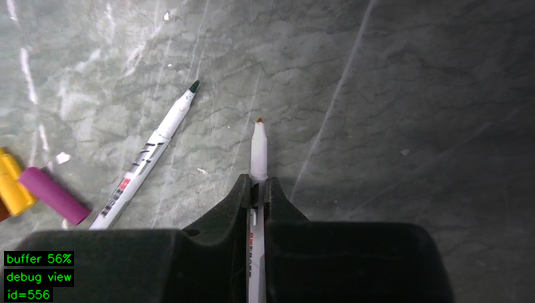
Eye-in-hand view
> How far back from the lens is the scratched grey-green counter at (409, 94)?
14.6 cm
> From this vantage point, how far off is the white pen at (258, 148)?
14.7 cm
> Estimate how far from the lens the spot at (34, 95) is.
15.6 cm
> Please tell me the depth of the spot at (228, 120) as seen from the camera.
15.4 cm
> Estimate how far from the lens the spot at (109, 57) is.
14.9 cm
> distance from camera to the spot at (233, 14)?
14.1 cm
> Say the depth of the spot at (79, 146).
16.2 cm
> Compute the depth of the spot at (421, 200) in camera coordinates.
15.9 cm
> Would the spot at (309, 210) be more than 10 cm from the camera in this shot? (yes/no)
Yes
